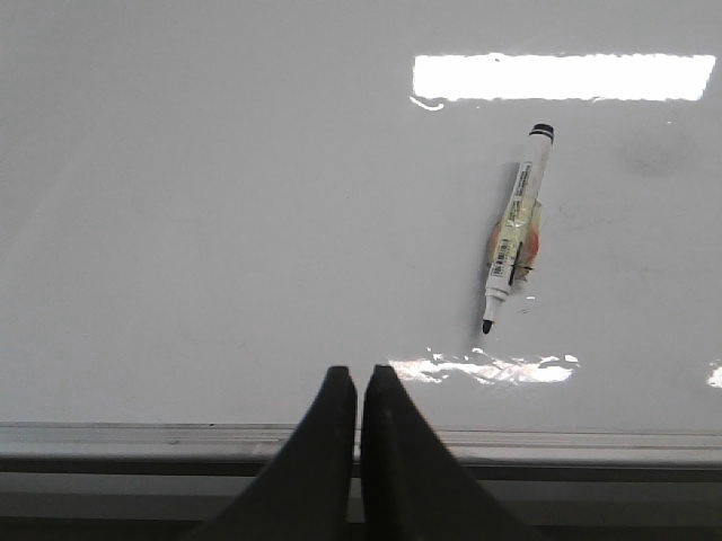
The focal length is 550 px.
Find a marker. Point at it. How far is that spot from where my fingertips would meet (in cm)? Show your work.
Where the fingertips would meet: pixel (359, 406), depth ≈ 11.6 cm
Marker: pixel (517, 220), depth ≈ 33.5 cm
Ahead = object depth − fingertip depth = 33.5 − 11.6 = 21.9 cm
Right of the fingertips ≈ 9.4 cm
Down from the fingertips ≈ -5.0 cm
Total distance = √(ahead² + right² + down²) = √(21.9² + 9.4² + (-5.0)²) = 24.4 cm
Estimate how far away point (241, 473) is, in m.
0.31
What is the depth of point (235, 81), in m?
0.39
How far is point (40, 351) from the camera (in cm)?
33.1
